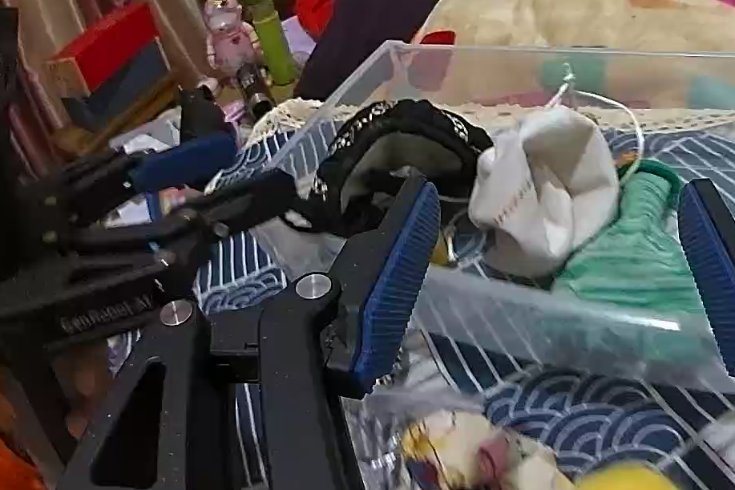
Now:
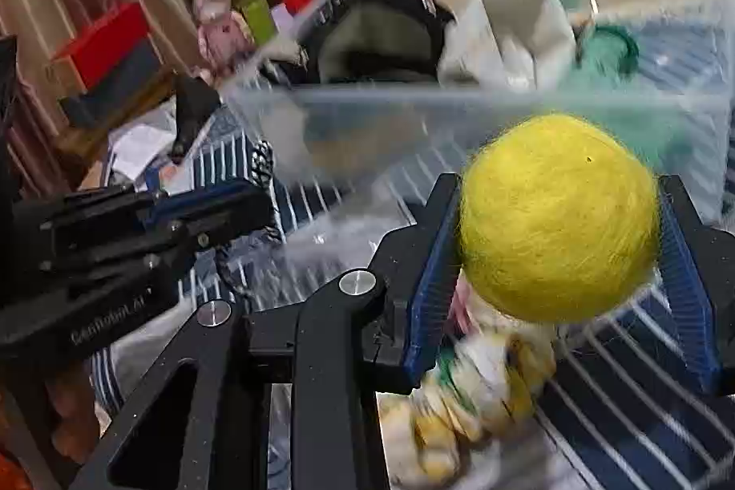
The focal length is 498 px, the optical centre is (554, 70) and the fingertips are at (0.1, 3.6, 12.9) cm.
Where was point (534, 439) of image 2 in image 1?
out of view
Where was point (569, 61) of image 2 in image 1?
[610, 205]
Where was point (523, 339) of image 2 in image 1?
out of view
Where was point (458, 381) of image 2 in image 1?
out of view
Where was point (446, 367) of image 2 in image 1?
out of view
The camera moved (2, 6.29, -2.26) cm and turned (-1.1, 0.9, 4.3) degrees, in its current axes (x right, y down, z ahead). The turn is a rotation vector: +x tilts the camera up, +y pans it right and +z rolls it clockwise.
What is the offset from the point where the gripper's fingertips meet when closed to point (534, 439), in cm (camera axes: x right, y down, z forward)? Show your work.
Same point in image 1: out of view, so can't triangulate
Depth by eye ~ 13.0 cm
Right of the camera ~ -0.7 cm
Down from the camera ~ 12.1 cm
From the fingertips = (right, down, depth) - fingertips = (-0.7, 12.1, 13.0) - (0.1, 3.6, 12.9) = (-0.8, 8.5, 0.1) cm
Would the fingertips close on that exact spot? no
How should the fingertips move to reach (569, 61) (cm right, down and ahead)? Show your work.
Same point in image 1: (610, 205)
Lens distortion: small
With the camera's turn undone = (610, 205) rotated by (1.1, -0.9, -4.3) degrees = (611, 190)
Shift in y = 190 - 61 = 129 px
Pixels from centre = 190 - 70 = 120 px
Depth = (focal length * move down - pixels from centre * move ahead) / shift = (498 * 6.29 - 120 * (-2.26)) / 129 = (3132.42 - (-271.2)) / 129 = 3403.62 / 129 = 26.4 cm
Right of the camera = (x - centre x) * depth / focal length = (569 - 554) * 26.4 / 498 = 0.8 cm
Down from the camera = (y - centre y) * depth / focal length = (61 - 70) * 26.4 / 498 = -0.5 cm
From the fingertips = (right, down, depth) - fingertips = (0.8, -0.5, 26.4) - (0.1, 3.6, 12.9) = (0.7, -4.1, 13.5) cm
Would the fingertips close on that exact spot? no
